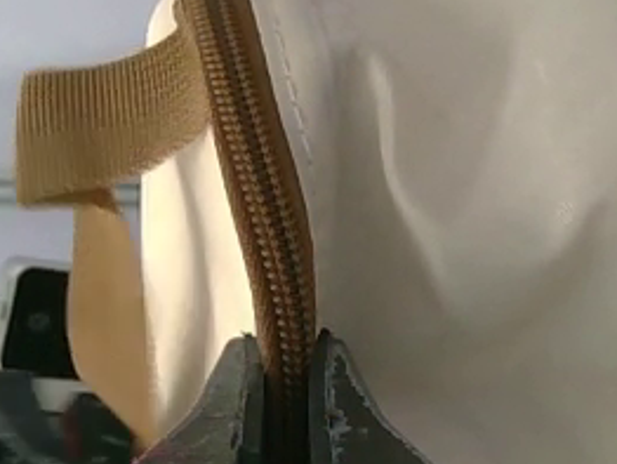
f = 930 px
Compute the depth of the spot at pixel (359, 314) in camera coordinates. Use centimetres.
15.1

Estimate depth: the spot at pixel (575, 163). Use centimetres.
16.6

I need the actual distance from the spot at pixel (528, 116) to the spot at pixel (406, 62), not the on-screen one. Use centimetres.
2.5

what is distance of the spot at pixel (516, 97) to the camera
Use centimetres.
17.1

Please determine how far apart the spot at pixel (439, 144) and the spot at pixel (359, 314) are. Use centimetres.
3.4

